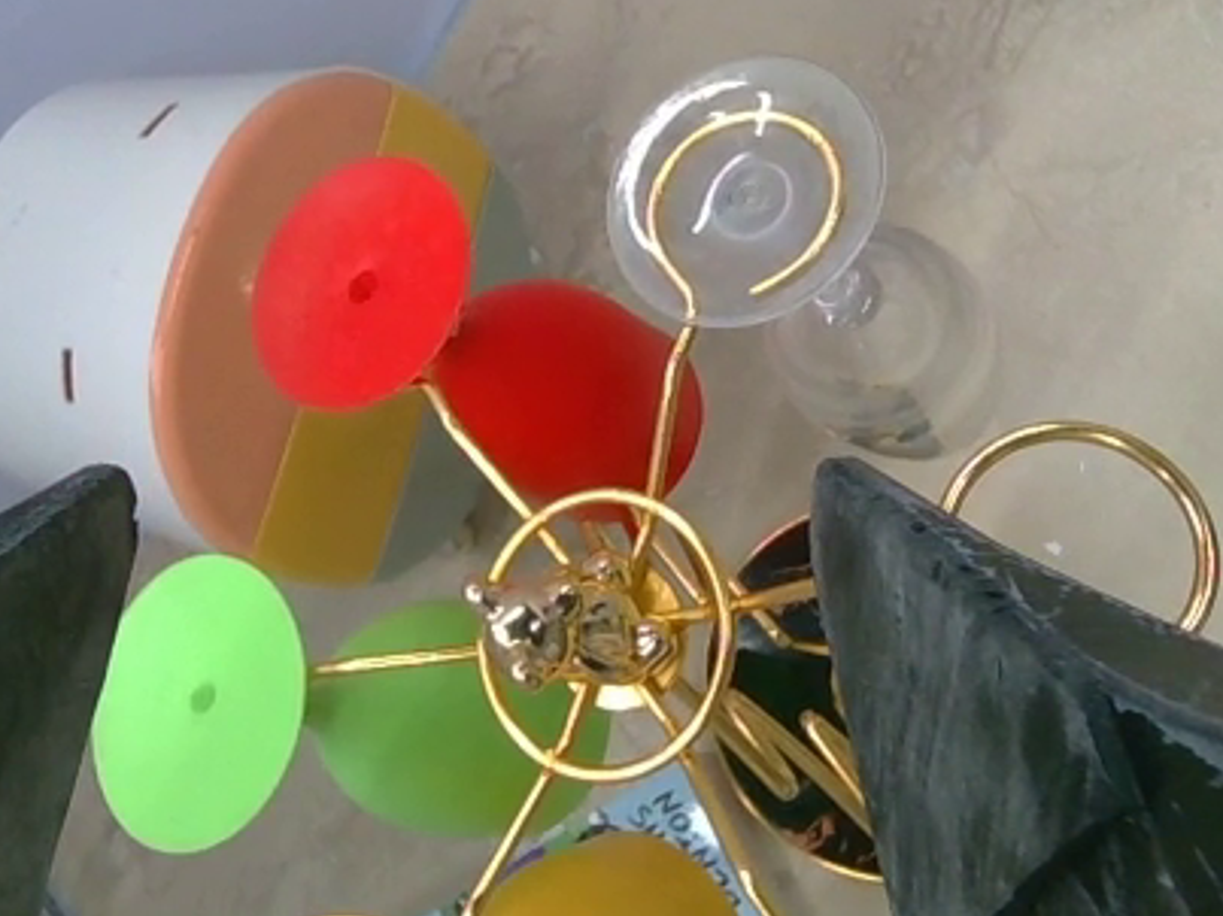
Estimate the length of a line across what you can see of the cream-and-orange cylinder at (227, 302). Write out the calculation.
True size ≈ 19.9 cm
Edge pixels: (173, 539), (281, 72)
Size in the image = √((281 − 173)² + (539 − 72)²) = 479 px
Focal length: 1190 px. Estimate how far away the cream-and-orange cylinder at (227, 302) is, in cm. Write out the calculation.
Distance = focal length × true size ÷ size in the image = 1190 × 19.9 ÷ 479 = 49.4 cm
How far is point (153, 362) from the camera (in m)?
0.450
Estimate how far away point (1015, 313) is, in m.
0.541
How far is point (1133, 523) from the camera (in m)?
0.490
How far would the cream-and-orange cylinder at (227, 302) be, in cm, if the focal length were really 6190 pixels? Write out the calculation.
Distance = focal length × true size ÷ size in the image = 6190 × 19.9 ÷ 479 = 257.2 cm
